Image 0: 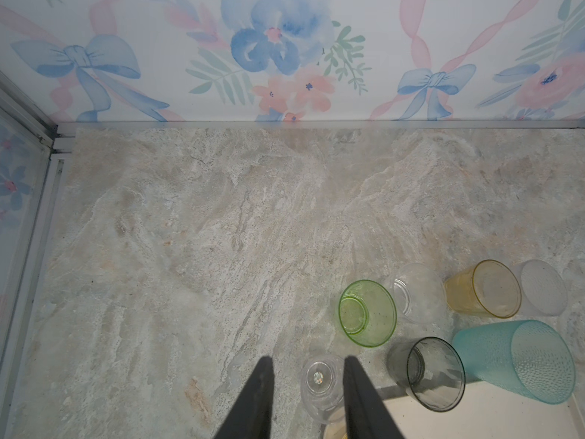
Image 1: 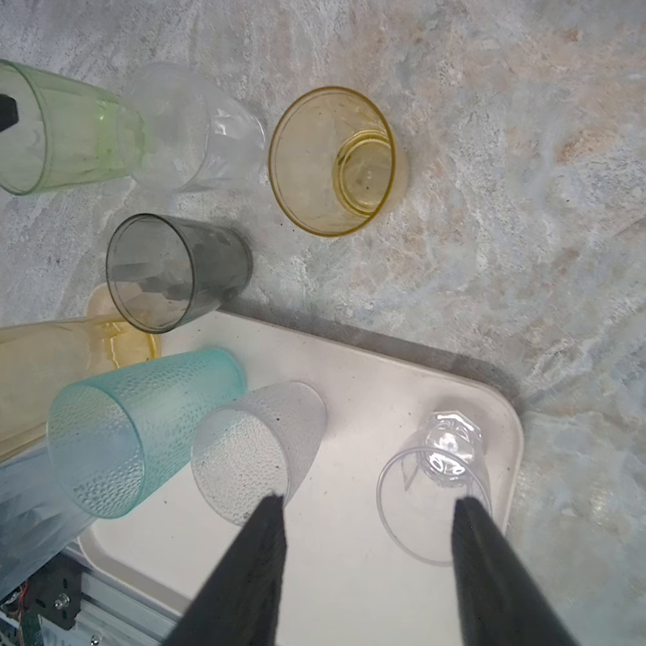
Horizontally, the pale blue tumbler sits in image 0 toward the right.
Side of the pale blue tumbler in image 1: left.
